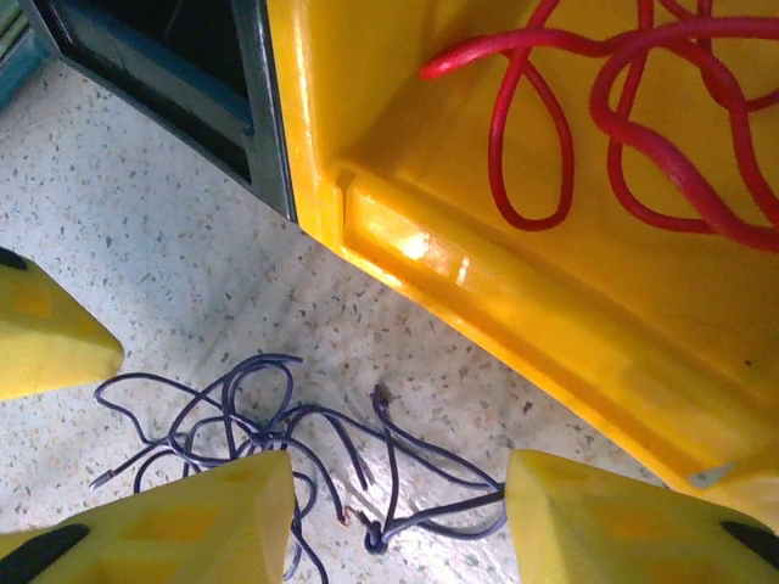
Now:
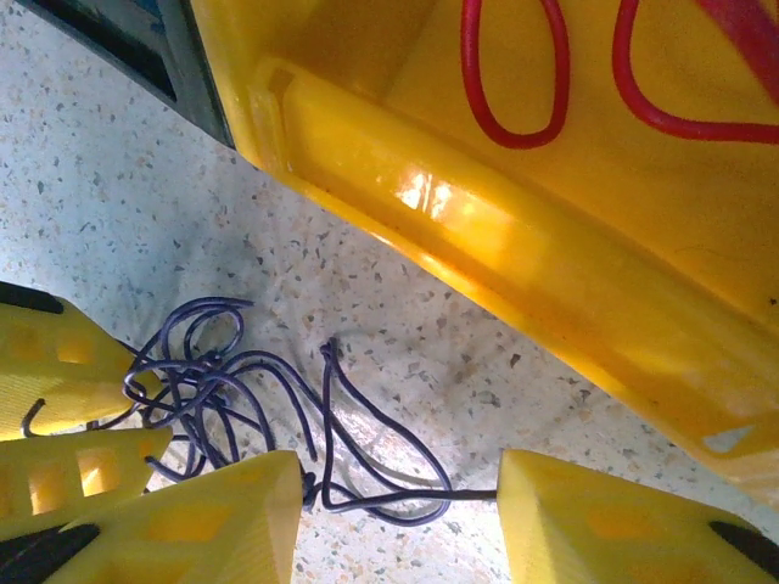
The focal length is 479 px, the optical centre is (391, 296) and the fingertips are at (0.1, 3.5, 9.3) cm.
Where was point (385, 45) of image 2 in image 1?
[422, 141]
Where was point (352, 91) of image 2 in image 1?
[398, 184]
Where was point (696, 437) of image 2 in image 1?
[683, 474]
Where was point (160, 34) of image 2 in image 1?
[248, 136]
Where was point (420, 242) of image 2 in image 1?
[450, 305]
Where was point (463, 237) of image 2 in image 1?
[483, 302]
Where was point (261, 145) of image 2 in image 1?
[323, 224]
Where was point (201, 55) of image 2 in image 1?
[283, 156]
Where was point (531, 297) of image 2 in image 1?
[540, 354]
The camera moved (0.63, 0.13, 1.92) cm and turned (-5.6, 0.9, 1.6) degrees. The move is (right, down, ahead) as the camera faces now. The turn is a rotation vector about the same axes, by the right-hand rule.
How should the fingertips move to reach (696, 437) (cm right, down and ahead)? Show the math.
In image 1: (683, 474)
Lens distortion: small
Corrected for the turn = (683, 474) rotated by (5.6, -0.9, -1.6) degrees = (668, 413)
Disparity in x = 668 − 696 = -28 px
Pixels from centre = 668 − 391 = 277 px
Depth = (focal length × move right − pixels from centre × move ahead) / disparity = (479 × 0.63 − 277 × 1.92) / (-28) = (301.77 − 531.84) / (-28) = -230.07 / (-28) = 8.2 cm
Right of the camera = (x − centre x) × depth / focal length = (696 − 391) × 8.2 / 479 = 5.2 cm
Down from the camera = (y − centre y) × depth / focal length = (437 − 296) × 8.2 / 479 = 2.4 cm
From the fingertips = (right, down, depth) − fingertips = (5.2, 2.4, 8.2) − (0.1, 3.5, 9.3) = (5.1, -1.1, -1.1) cm
Between the fingers? no
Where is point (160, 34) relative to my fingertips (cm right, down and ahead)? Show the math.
In image 1: (248, 136)
Lens distortion: small
Corrected for the turn = (248, 136) rotated by (5.6, -0.9, -1.6) degrees = (229, 85)
Disparity in x = 229 − 160 = 69 px
Pixels from centre = 229 − 391 = -162 px
Depth = (focal length × move right − pixels from centre × move ahead) / disparity = (479 × 0.63 − (-162) × 1.92) / 69 = (301.77 − (-311.04)) / 69 = 612.81 / 69 = 8.9 cm
Right of the camera = (x − centre x) × depth / focal length = (160 − 391) × 8.9 / 479 = -4.3 cm
Down from the camera = (y − centre y) × depth / focal length = (34 − 296) × 8.9 / 479 = -4.9 cm
From the fingertips = (right, down, depth) − fingertips = (-4.3, -4.9, 8.9) − (0.1, 3.5, 9.3) = (-4.4, -8.4, -0.4) cm
Between the fingers? no
